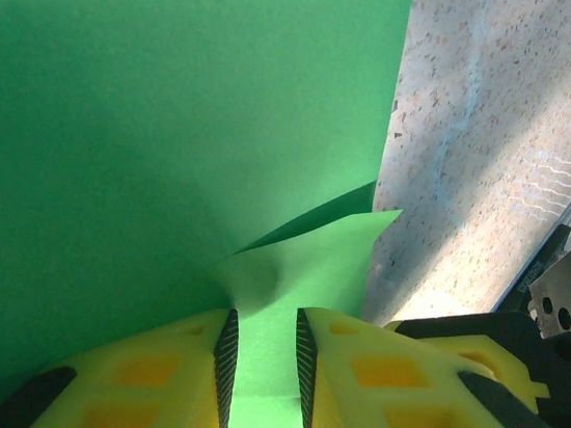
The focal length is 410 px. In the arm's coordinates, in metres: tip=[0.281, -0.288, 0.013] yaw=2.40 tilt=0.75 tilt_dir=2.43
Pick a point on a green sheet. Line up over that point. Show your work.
Green sheet: at (148, 98)
Spot straight below the gripper: (251, 316)
Offset right in the picture ≈ -0.020 m
Offset up in the picture ≈ 0.055 m
Picture right, in the arm's axes = (cos(yaw), sin(yaw)) = (cos(2.40), sin(2.40)) = (-0.737, 0.675)
Picture up, in the arm's axes = (-sin(yaw), cos(yaw)) = (-0.675, -0.737)
Move = offset right × picture right + offset up × picture up = -0.020 × (-0.737, 0.675) + 0.055 × (-0.675, -0.737) = (-0.022, -0.054) m
New position = tip + move = (0.281, -0.288) + (-0.022, -0.054) = (0.259, -0.342) m
Length of the move = √((-0.022)² + (-0.054)²) = 0.058 m
Lined up to begin with (within 0.02 m)? 0.058 ≥ 0.02, so no
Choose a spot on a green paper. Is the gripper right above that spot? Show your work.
Green paper: at (313, 269)
Spot straight below the gripper: (251, 316)
Offset right in the picture ≈ 0.021 m
Offset up in the picture ≈ 0.003 m
Picture right, in the arm's axes = (cos(yaw), sin(yaw)) = (cos(2.40), sin(2.40)) = (-0.737, 0.675)
Picture up, in the arm's axes = (-sin(yaw), cos(yaw)) = (-0.675, -0.737)
Move = offset right × picture right + offset up × picture up = 0.021 × (-0.737, 0.675) + 0.003 × (-0.675, -0.737) = (-0.018, 0.012) m
New position = tip + move = (0.281, -0.288) + (-0.018, 0.012) = (0.263, -0.276) m
Length of the move = √((-0.018)² + 0.012²) = 0.022 m
Lined up (within 0.02 m)? 0.022 ≥ 0.02, so no
